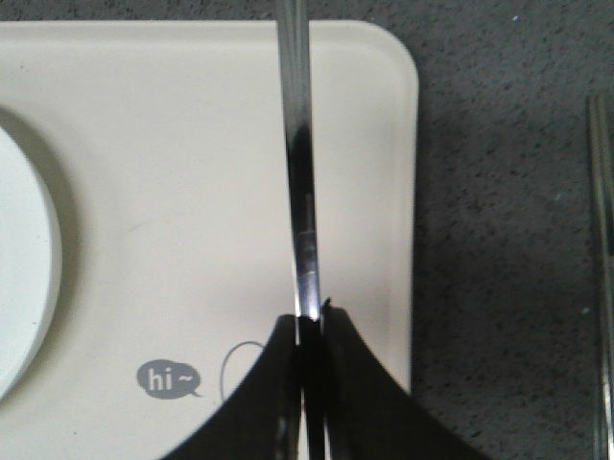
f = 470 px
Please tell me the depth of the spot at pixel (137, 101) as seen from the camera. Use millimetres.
253 millimetres.
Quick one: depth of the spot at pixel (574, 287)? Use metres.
0.211 metres.
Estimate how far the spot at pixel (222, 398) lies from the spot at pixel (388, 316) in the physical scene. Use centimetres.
8.7 centimetres.
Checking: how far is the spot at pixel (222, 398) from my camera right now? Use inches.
8.8 inches.
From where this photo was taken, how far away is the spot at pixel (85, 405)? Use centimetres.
23.3 centimetres.
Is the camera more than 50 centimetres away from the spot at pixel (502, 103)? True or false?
False.
